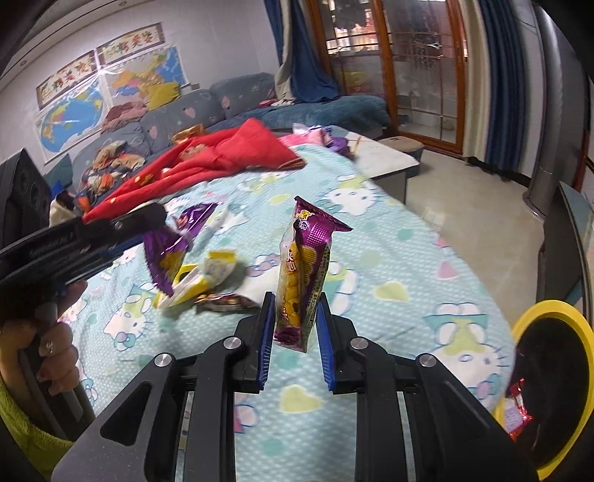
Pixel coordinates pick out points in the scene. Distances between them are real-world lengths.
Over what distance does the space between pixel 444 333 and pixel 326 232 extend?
0.483 ft

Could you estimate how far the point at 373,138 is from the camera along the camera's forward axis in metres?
1.918

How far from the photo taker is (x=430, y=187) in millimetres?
1318

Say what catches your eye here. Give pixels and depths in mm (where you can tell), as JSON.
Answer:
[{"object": "yellow-rimmed bin", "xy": [550, 308]}, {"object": "bed", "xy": [390, 282], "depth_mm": 213}, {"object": "purple-and-yellow snack wrapper", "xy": [303, 274], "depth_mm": 108}]

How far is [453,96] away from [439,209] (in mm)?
1329

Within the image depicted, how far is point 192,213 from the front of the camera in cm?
17.1

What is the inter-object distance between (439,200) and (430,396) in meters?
1.467

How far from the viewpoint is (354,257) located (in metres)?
0.251

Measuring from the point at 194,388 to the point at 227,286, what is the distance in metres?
0.196

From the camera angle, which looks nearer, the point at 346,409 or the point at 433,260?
the point at 346,409

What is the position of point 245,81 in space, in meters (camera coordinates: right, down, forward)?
(-0.649, -2.115, 2.350)

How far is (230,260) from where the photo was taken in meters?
0.250

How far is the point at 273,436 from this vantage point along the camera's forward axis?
12.2 cm

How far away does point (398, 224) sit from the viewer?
27.2 cm

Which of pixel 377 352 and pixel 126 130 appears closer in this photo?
pixel 377 352

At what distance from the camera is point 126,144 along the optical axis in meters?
1.628

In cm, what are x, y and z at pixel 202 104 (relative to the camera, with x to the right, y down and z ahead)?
(-107.2, -162.1, 212.4)

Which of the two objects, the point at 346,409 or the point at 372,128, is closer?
the point at 346,409
